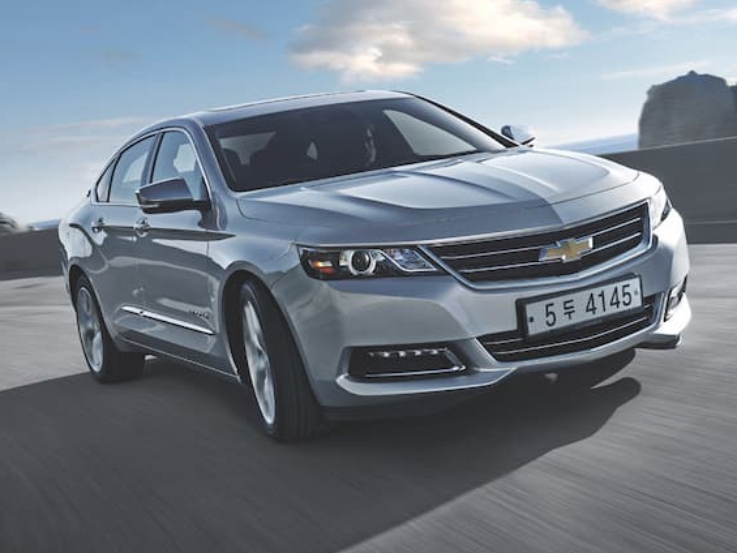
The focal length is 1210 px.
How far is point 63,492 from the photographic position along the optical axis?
485cm

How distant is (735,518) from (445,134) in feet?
10.3

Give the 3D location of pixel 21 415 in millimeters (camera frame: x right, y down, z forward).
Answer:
(-1957, 783, 6820)

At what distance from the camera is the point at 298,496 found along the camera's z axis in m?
4.30

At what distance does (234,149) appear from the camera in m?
5.76

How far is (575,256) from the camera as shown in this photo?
4467 millimetres

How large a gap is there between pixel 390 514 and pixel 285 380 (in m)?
1.04

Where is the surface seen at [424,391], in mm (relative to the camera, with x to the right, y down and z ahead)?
(205, 421, 4402)

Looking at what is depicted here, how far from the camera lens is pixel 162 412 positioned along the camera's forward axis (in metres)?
6.28

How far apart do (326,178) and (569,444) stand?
5.59 feet

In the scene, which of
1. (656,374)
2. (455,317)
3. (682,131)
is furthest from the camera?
(682,131)

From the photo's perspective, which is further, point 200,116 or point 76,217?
point 76,217

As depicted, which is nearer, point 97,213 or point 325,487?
point 325,487

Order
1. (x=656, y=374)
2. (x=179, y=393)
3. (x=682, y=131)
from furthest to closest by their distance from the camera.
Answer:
(x=682, y=131) > (x=179, y=393) > (x=656, y=374)

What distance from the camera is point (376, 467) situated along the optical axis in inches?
178

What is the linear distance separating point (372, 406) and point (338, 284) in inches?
18.7

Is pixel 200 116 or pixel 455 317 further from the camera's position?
pixel 200 116

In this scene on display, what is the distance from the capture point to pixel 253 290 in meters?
4.94

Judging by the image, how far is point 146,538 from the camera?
4042mm

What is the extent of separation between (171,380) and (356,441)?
264 centimetres

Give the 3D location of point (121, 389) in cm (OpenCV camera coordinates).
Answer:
(-149, 68, 732)

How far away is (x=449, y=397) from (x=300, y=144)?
184 centimetres

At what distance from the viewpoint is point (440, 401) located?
4.42 meters
